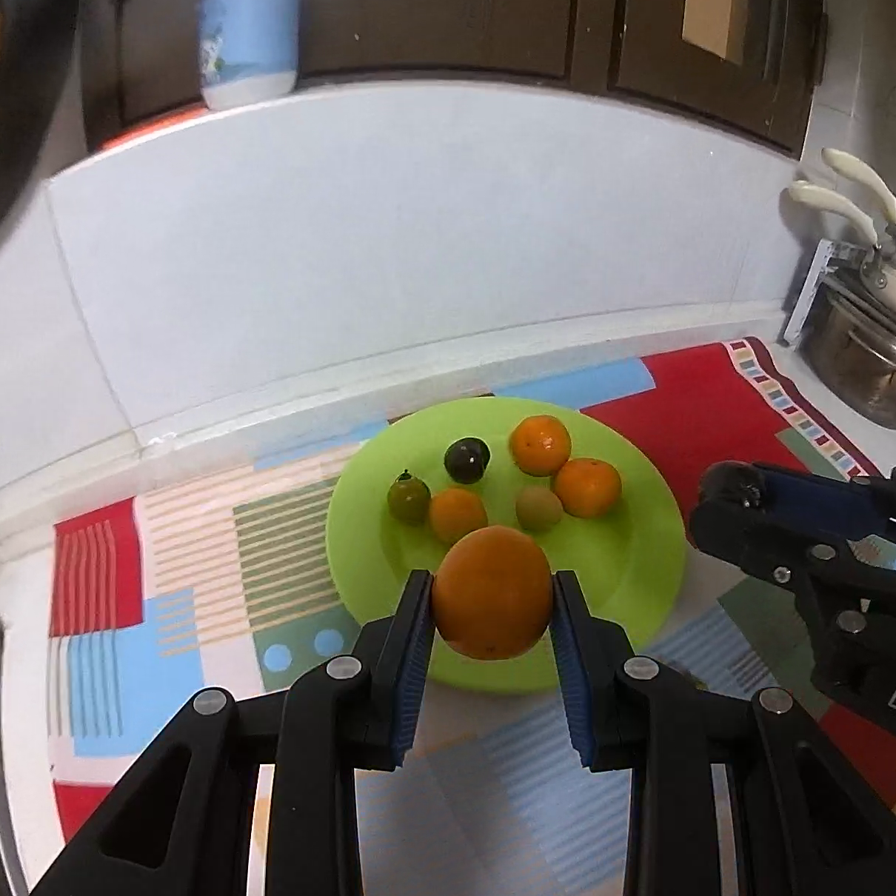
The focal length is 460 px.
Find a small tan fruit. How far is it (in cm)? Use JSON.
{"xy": [538, 507], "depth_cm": 26.8}
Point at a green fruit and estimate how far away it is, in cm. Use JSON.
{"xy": [408, 499], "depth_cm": 26.3}
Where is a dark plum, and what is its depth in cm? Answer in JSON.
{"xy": [466, 459], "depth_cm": 28.7}
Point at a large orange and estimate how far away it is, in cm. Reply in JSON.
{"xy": [492, 592], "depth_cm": 9.7}
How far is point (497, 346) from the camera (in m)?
0.346
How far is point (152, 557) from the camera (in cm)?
24.0
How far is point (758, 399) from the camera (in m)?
0.406
